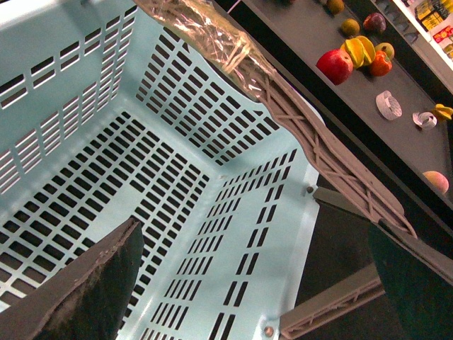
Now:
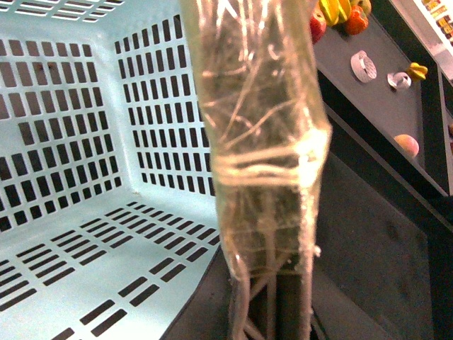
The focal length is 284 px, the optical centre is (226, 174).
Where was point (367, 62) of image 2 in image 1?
[391, 101]
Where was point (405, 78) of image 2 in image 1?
[431, 117]
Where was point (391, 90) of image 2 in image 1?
[417, 128]
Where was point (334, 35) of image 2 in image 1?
[360, 76]
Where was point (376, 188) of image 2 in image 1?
hidden
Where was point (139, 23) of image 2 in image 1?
hidden
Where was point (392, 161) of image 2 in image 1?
[421, 195]
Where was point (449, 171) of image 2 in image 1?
out of view
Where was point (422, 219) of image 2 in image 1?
out of view
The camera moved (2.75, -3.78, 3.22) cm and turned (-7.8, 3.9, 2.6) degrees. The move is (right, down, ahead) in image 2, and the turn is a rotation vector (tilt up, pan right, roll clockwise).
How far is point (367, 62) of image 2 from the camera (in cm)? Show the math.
Match in image 1: (391, 101)
Lens distortion: small
With the camera's turn undone = (391, 101) rotated by (7.8, -3.9, -2.6) degrees = (369, 54)
Shift in y = 54 - 62 = -8 px, too small to triangulate
Depth ≈ 97.2 cm
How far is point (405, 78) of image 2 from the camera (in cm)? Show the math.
Match in image 1: (431, 117)
Lens distortion: small
With the camera's turn undone = (431, 117) rotated by (7.8, -3.9, -2.6) degrees = (407, 70)
Shift in y = 70 - 78 = -8 px, too small to triangulate
Depth ≈ 109.8 cm
